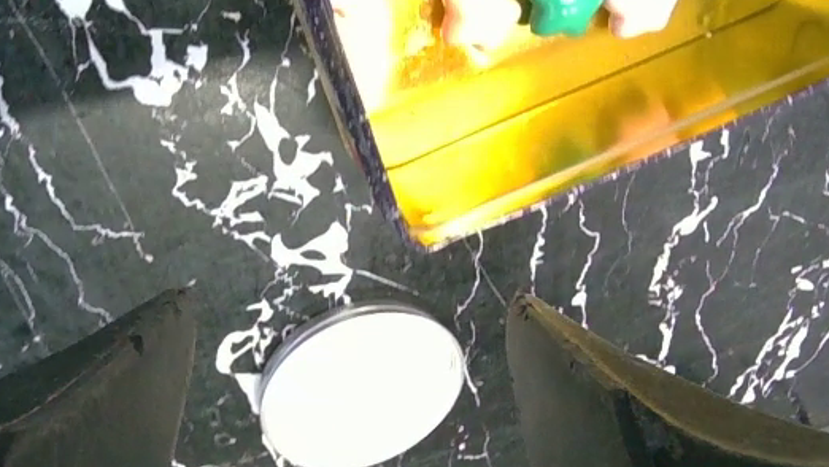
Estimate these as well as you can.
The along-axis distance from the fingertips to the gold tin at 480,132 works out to 0.089 metres.
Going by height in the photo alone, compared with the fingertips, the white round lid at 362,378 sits lower.
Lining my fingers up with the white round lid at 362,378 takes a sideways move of 0.004 metres to the right.
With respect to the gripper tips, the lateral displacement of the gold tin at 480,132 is 0.043 metres to the right.
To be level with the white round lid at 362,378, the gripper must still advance 0.045 metres.
